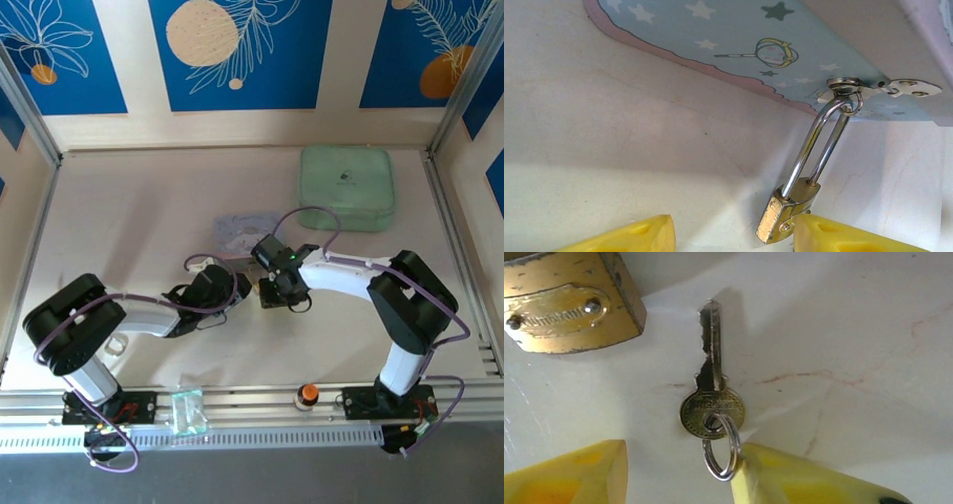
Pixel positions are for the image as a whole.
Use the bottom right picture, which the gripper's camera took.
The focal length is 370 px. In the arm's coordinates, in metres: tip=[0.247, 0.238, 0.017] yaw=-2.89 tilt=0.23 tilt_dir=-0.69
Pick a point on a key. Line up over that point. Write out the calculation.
Key: at (708, 369)
Spot straight below the gripper: (682, 457)
Offset right in the image ~ 0.006 m
Offset up in the image ~ 0.025 m
Image right, in the arm's axes = (cos(yaw), sin(yaw)) = (cos(-2.89), sin(-2.89)) = (-0.969, -0.249)
Image up, in the arm's axes = (-sin(yaw), cos(yaw)) = (0.249, -0.969)
Move = offset right * image right + offset up * image up = 0.006 * (-0.969, -0.249) + 0.025 * (0.249, -0.969) = (0.000, -0.026) m
New position = tip + move = (0.247, 0.238) + (0.000, -0.026) = (0.247, 0.212) m
Distance to move = sqrt(0.000**2 + (-0.026)**2) = 0.026 m
Lined up already (within 0.02 m)? 0.026 >= 0.02, so no
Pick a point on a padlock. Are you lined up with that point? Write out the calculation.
Padlock: at (558, 294)
Spot straight below the gripper: (682, 457)
Offset right in the image ~ -0.020 m
Offset up in the image ~ 0.045 m
Image right, in the arm's axes = (cos(yaw), sin(yaw)) = (cos(-2.89), sin(-2.89)) = (-0.969, -0.249)
Image up, in the arm's axes = (-sin(yaw), cos(yaw)) = (0.249, -0.969)
Move = offset right * image right + offset up * image up = -0.020 * (-0.969, -0.249) + 0.045 * (0.249, -0.969) = (0.031, -0.039) m
New position = tip + move = (0.247, 0.238) + (0.031, -0.039) = (0.278, 0.199) m
Distance to move = sqrt(0.031**2 + (-0.039)**2) = 0.050 m
Lined up (within 0.02 m)? 0.050 >= 0.02, so no
